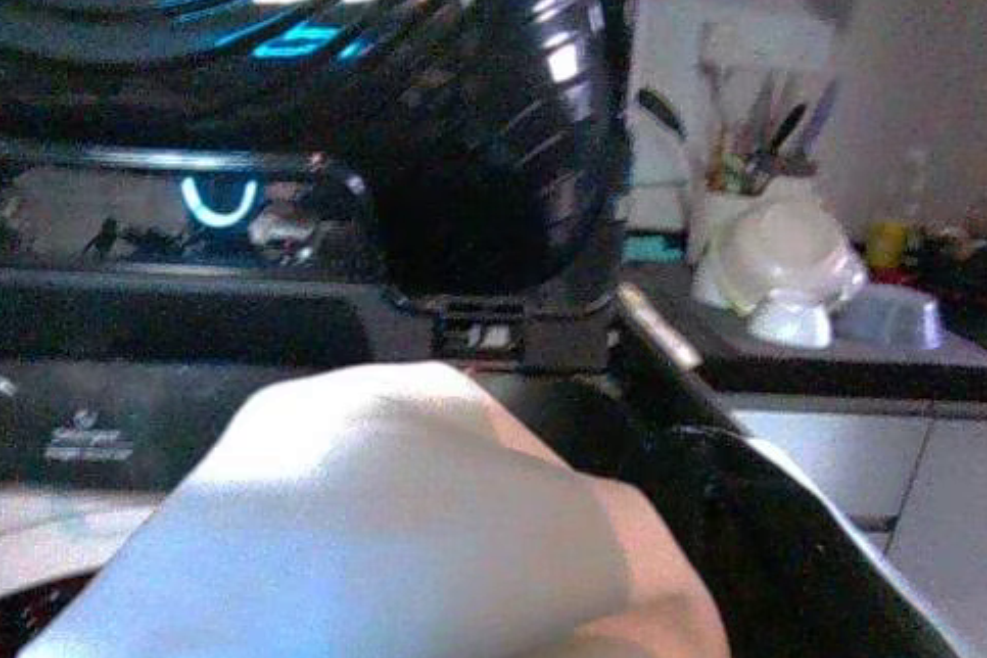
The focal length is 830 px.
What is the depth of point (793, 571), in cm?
6.4
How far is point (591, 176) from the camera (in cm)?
36.8
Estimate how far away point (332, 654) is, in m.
0.059
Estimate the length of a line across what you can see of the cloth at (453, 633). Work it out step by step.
Physical size ≈ 5.5 cm
Edges: (43, 635), (721, 632)
Size in pixels = √((721 − 43)² + (635 − 632)²) = 678 px
